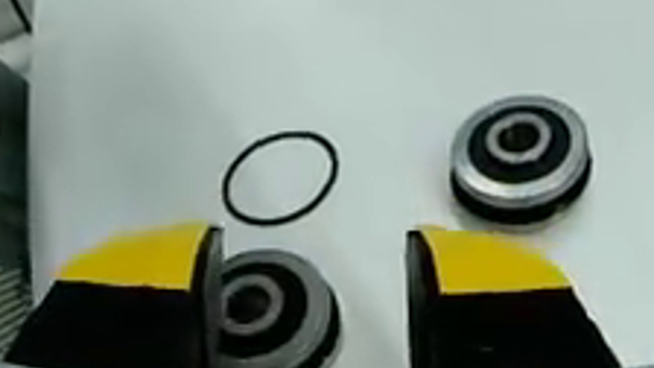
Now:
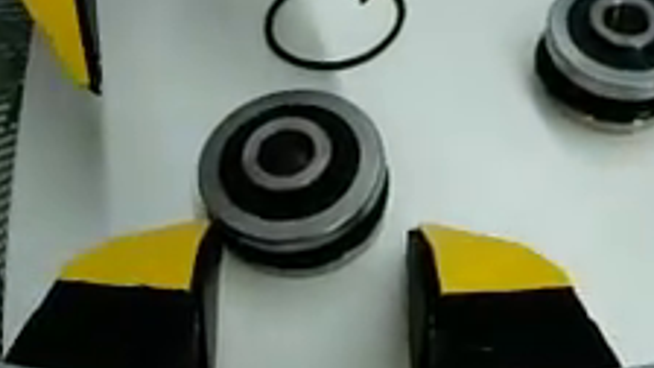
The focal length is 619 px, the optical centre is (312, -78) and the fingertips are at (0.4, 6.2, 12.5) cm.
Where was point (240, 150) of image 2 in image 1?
[213, 304]
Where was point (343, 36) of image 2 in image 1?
[287, 193]
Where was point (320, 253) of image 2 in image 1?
out of view
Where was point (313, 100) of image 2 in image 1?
[267, 258]
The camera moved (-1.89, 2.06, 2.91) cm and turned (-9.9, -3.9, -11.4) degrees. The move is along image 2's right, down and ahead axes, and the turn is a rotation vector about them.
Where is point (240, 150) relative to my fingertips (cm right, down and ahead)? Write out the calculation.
In image 1: (213, 304)
Lens distortion: too large to triangulate
Depth ≈ 13.1 cm
Right of the camera ≈ -1.6 cm
Down from the camera ≈ 5.1 cm
Offset = (right, down, depth) − fingertips = (-1.6, 5.1, 13.1) − (0.4, 6.2, 12.5) = (-2.0, -1.1, 0.6) cm
Between the fingers? maybe
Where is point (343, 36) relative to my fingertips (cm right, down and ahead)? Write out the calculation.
In image 1: (287, 193)
Lens distortion: too large to triangulate
Depth ≈ 18.2 cm
Right of the camera = (x − centre x) × depth ÷ focal length = (343 − 312) × 18.2 ÷ 619 = 0.9 cm
Down from the camera = (y − centre y) × depth ÷ focal length = (36 − (-78)) × 18.2 ÷ 619 = 3.4 cm
Offset = (right, down, depth) − fingertips = (0.9, 3.4, 18.2) − (0.4, 6.2, 12.5) = (0.5, -2.8, 5.7) cm
Between the fingers? no
